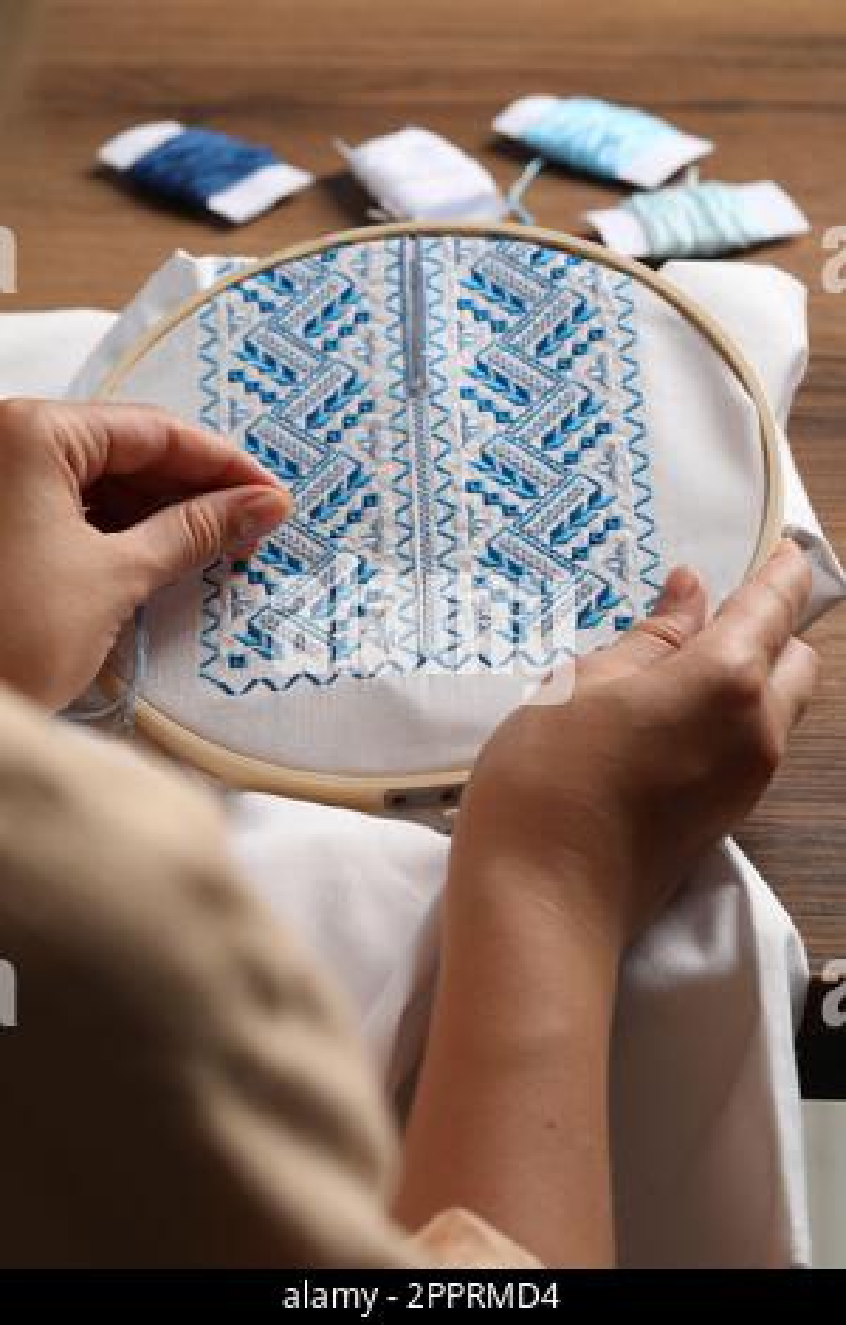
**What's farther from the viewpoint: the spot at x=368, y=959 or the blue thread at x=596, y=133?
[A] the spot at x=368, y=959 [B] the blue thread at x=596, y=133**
B

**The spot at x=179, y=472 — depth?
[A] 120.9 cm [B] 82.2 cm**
B

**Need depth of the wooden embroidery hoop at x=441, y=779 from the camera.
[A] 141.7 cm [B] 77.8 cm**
B

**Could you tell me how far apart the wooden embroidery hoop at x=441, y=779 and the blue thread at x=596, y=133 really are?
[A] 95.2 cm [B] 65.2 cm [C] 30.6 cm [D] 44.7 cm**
C

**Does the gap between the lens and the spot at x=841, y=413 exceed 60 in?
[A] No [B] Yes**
A

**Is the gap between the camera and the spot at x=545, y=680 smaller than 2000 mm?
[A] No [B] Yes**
B

